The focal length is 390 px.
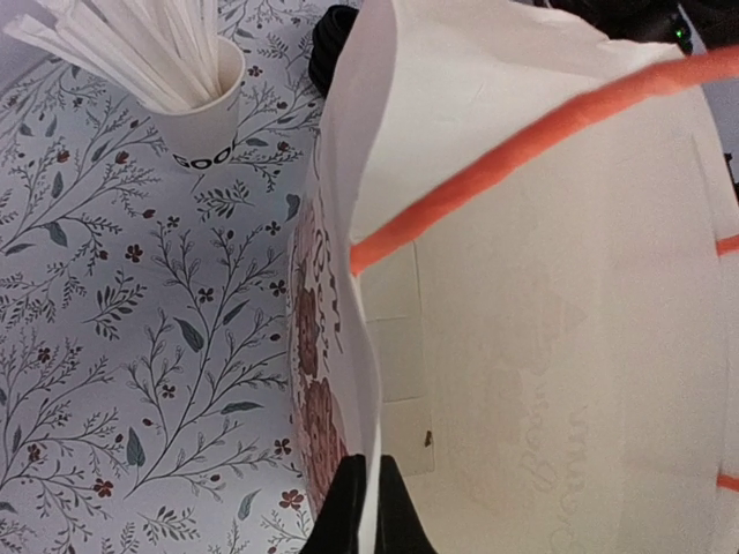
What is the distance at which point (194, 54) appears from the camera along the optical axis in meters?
0.242

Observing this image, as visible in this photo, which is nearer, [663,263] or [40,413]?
[663,263]

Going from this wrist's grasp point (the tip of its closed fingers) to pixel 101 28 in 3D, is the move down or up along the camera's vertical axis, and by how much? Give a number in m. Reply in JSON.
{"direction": "up", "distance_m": 0.200}

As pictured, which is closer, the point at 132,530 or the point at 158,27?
the point at 158,27

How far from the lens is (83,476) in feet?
0.795

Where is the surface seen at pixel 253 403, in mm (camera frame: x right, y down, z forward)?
(-91, 106, 296)

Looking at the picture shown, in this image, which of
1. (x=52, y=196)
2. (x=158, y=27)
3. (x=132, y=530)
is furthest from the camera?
(x=52, y=196)

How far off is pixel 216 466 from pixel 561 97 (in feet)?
1.211

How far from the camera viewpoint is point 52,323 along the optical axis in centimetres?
27.1

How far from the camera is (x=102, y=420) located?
261 mm

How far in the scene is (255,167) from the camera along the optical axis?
13.93 inches

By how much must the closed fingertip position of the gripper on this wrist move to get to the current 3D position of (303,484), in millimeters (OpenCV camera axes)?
(-51, 121, 191)

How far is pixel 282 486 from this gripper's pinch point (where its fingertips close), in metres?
0.234

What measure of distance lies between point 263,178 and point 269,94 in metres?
0.106

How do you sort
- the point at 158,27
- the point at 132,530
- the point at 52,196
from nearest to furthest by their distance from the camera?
the point at 158,27, the point at 132,530, the point at 52,196

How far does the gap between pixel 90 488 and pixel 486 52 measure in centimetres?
42.9

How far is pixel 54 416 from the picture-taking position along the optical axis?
0.250 metres

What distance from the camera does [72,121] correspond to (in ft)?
1.064

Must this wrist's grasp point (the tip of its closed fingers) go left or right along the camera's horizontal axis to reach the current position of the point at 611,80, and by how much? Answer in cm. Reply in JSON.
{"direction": "right", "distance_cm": 17.7}

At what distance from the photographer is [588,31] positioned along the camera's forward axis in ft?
0.683

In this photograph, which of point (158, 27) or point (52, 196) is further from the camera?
point (52, 196)

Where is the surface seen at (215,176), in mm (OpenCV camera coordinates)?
(-141, -89, 343)

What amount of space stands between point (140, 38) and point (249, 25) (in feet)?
0.833

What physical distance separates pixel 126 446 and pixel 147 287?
136mm

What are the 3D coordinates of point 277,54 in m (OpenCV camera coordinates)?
(-0.102, -0.250, 0.400)

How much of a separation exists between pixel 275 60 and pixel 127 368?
13.97 inches

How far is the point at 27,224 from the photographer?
0.286 m
